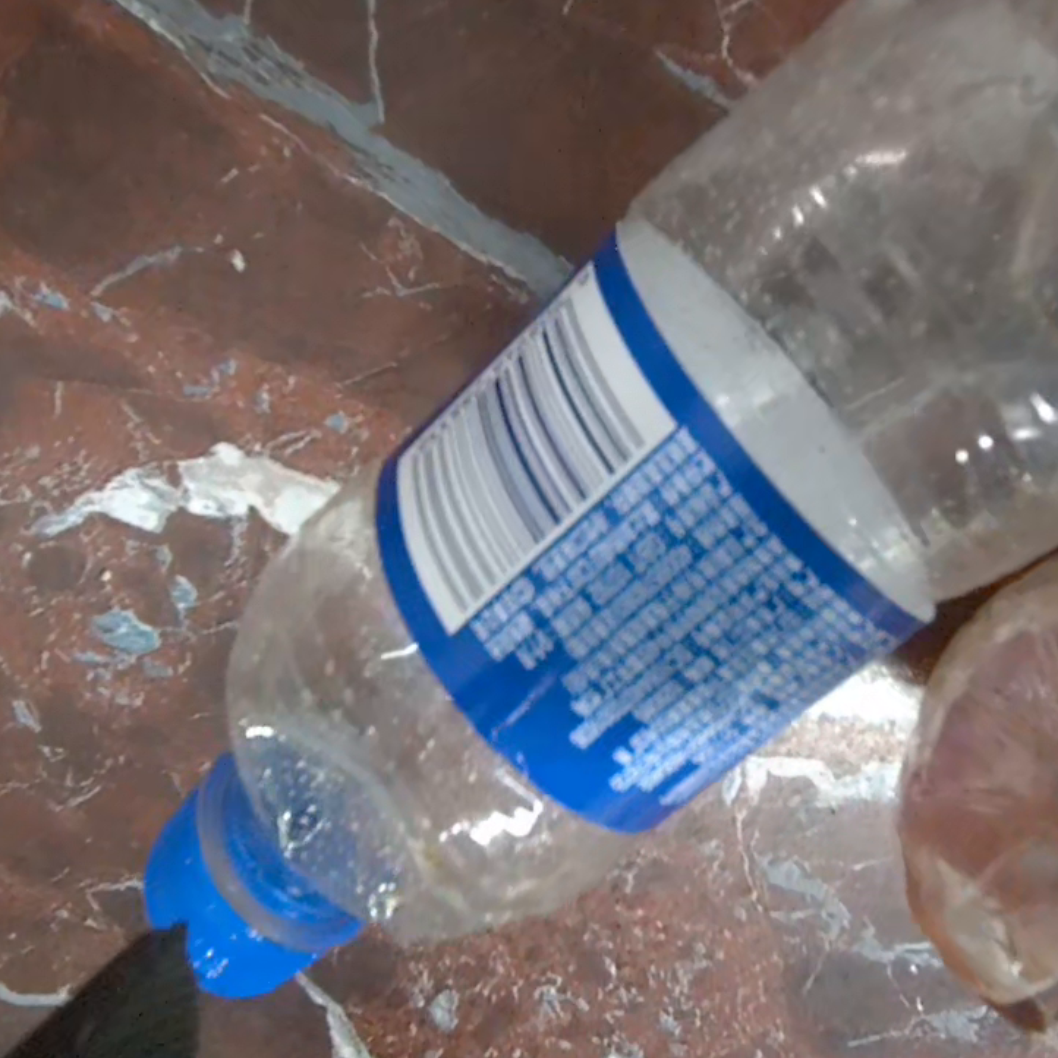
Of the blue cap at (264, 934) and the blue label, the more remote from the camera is the blue cap.
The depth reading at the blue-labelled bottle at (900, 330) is 3.5 inches.
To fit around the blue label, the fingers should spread 1.6 inches.
